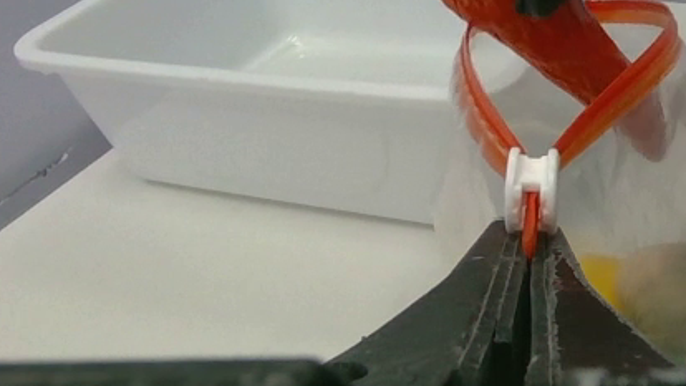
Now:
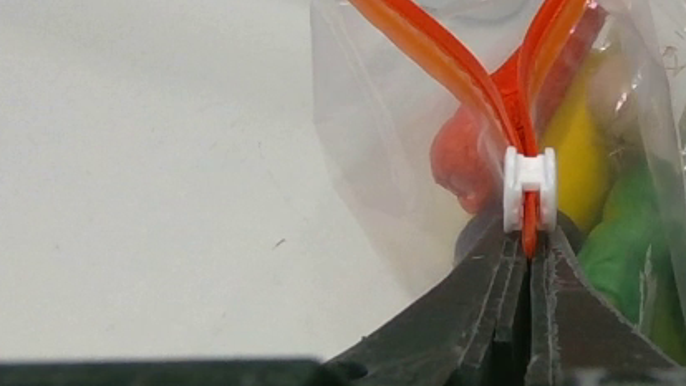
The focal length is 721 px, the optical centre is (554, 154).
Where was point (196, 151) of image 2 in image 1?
hidden
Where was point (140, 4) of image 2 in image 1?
[175, 249]
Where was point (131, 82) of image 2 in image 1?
[167, 323]
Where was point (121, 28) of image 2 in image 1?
[159, 274]
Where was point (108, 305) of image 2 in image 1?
out of view
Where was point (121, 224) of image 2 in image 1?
out of view
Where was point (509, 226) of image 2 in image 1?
on the gripper
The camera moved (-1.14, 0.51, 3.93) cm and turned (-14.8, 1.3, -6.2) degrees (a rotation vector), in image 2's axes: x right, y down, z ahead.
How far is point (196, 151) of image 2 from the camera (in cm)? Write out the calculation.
Match in image 1: hidden, so can't triangulate
Estimated depth ≈ 43.0 cm
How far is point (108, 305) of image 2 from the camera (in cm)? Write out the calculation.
Match in image 1: out of view, so can't triangulate
Estimated depth ≈ 37.0 cm
